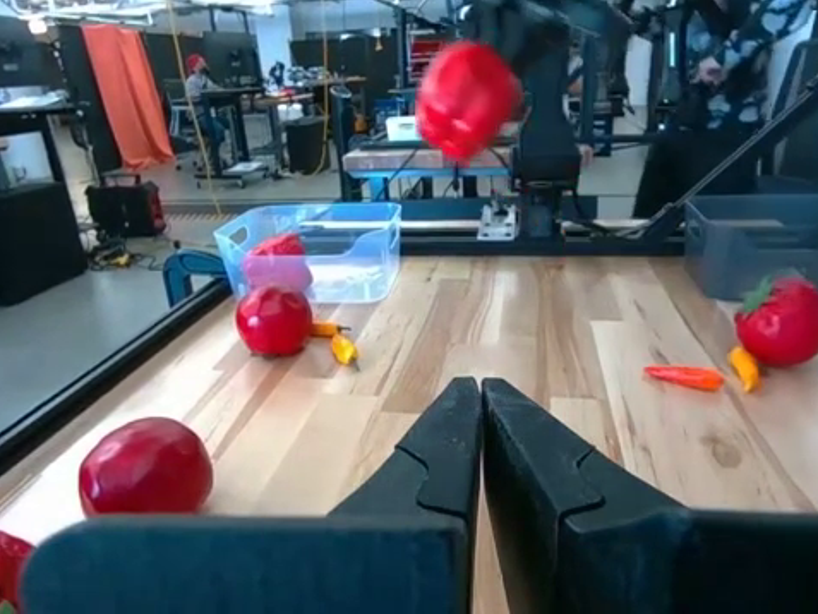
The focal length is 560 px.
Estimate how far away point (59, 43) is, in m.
3.67
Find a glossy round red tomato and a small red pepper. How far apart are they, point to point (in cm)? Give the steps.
Glossy round red tomato: at (469, 91), depth ≈ 43.2 cm
Small red pepper: at (700, 379), depth ≈ 42.1 cm
Offset in the image plane ≈ 28.4 cm
Depth offset = 43.2 - 42.1 = 1.1 cm
Total distance = √(offset in the image plane² + depth offset²) = √(28.4² + 1.1²) = 28.4 cm
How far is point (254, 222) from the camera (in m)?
0.68
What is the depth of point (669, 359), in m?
0.47
